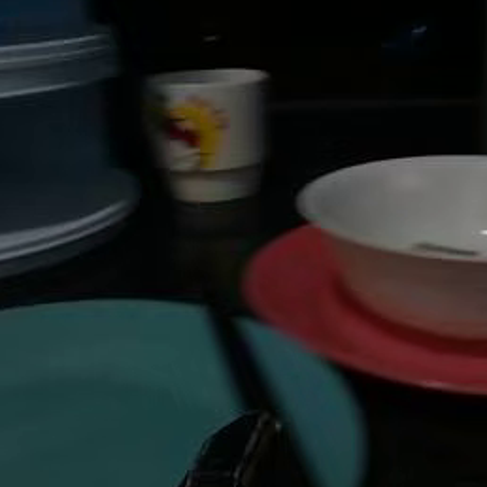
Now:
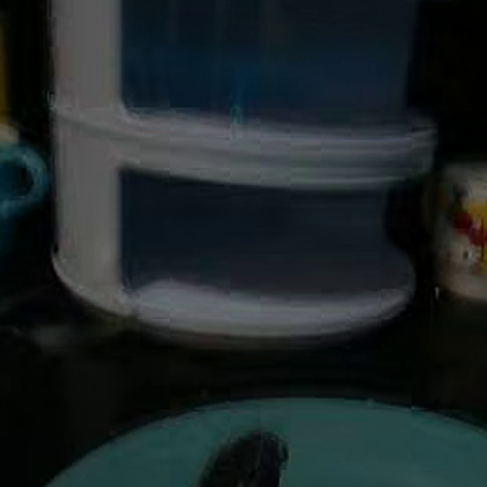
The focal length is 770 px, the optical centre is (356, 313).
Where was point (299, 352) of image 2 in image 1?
[10, 280]
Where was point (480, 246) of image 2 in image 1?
[196, 147]
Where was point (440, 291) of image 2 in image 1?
[174, 205]
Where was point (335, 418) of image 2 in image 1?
[25, 323]
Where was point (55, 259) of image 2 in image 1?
out of view
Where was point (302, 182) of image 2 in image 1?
out of view
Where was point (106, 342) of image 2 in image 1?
out of view
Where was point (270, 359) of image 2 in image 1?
out of view
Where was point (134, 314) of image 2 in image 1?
out of view
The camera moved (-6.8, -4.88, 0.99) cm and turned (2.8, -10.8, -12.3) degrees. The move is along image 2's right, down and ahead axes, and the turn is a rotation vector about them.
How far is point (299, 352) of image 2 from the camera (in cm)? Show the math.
Match in image 1: (10, 280)
Lens distortion: small
With the camera's turn undone = (10, 280) rotated by (-2.8, 10.8, 12.3) degrees = (182, 265)
Shift in x = 182 - 299 = -117 px
Pixels from centre = 182 - 356 = -174 px
Depth = (focal length * move right - pixels from centre * move ahead) / shift = (770 * (-6.8) - (-174) * 0.99) / (-117) = (-5236 - (-172.26)) / (-117) = -5063.74 / (-117) = 43.3 cm
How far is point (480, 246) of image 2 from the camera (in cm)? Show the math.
Match in image 1: (196, 147)
Lens distortion: small
With the camera's turn undone = (196, 147) rotated by (-2.8, 10.8, 12.3) degrees = (377, 174)
Shift in x = 377 - 480 = -103 px
Pixels from centre = 377 - 356 = 21 px
Depth = (focal length * move right - pixels from centre * move ahead) / shift = (770 * (-6.8) - 21 * 0.99) / (-103) = (-5236 - 20.79) / (-103) = -5256.79 / (-103) = 51.0 cm
